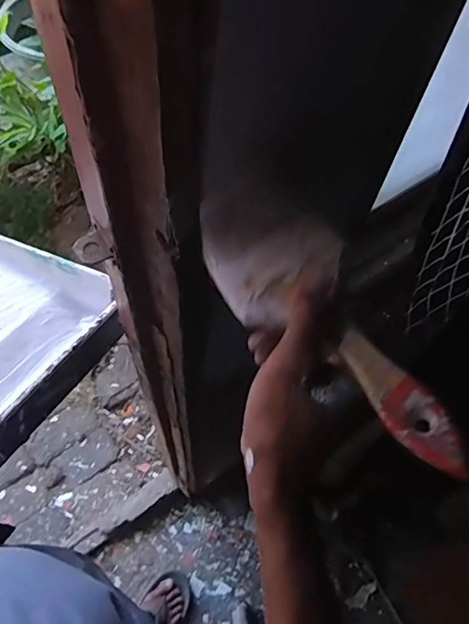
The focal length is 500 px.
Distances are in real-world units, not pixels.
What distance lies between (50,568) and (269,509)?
0.24 meters

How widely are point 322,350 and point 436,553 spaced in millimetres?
1242

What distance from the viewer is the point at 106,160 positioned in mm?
292

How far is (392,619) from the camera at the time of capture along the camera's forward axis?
1.24 meters

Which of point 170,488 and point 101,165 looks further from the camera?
point 170,488

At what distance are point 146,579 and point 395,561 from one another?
639 millimetres

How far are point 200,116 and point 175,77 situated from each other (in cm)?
3.0

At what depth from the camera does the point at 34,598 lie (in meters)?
0.35

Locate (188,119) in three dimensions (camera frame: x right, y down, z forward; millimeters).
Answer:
(-22, -92, 238)

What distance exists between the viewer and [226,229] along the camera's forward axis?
29.6cm

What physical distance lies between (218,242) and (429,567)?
4.225 ft

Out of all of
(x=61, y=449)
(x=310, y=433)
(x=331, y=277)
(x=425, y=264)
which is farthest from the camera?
(x=61, y=449)

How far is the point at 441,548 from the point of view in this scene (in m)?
1.24

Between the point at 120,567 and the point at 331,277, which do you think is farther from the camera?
the point at 120,567

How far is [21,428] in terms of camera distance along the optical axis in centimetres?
50.9

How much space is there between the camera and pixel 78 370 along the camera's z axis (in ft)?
1.84

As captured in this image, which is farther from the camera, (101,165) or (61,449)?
(61,449)

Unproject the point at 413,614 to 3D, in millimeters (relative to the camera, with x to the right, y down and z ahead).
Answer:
(451, 765, 1277)

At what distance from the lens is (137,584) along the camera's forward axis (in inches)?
49.47

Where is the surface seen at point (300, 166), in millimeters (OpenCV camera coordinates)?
(41, -91, 312)

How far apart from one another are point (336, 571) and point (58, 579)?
1031 millimetres

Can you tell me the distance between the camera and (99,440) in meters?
1.49

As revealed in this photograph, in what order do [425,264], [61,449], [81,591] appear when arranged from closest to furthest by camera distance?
1. [81,591]
2. [425,264]
3. [61,449]
